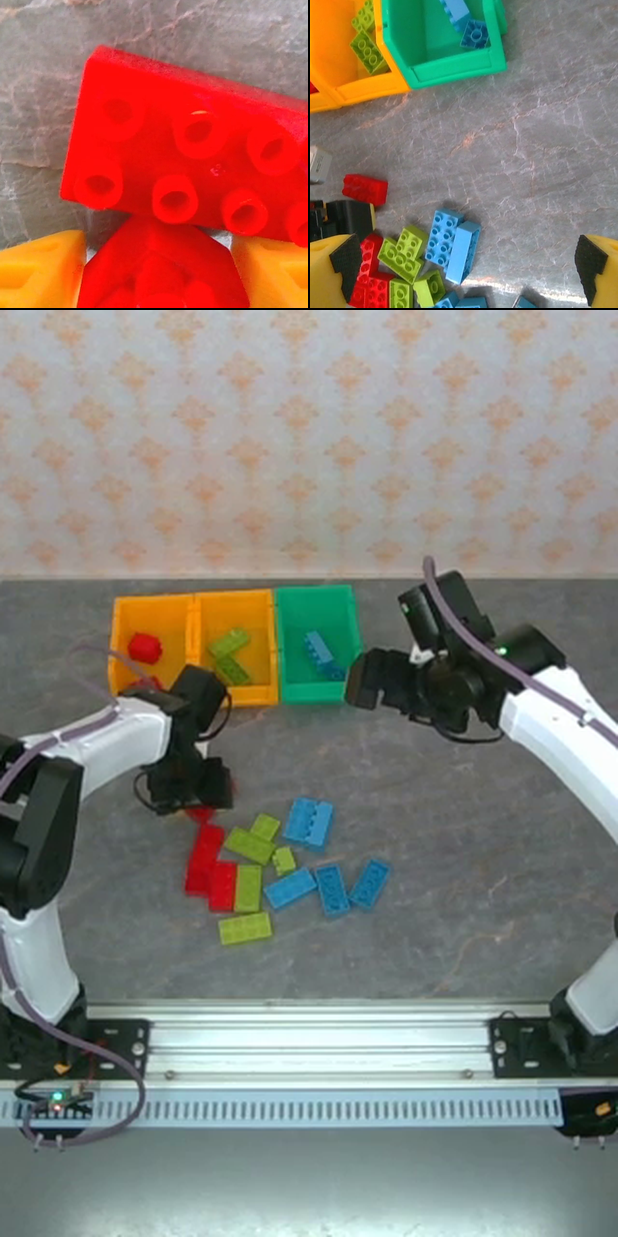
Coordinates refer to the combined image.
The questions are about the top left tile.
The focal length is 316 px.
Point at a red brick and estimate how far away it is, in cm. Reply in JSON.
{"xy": [157, 275], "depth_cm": 6.6}
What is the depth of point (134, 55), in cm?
7.4
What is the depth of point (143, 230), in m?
0.076
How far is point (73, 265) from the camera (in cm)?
8.1
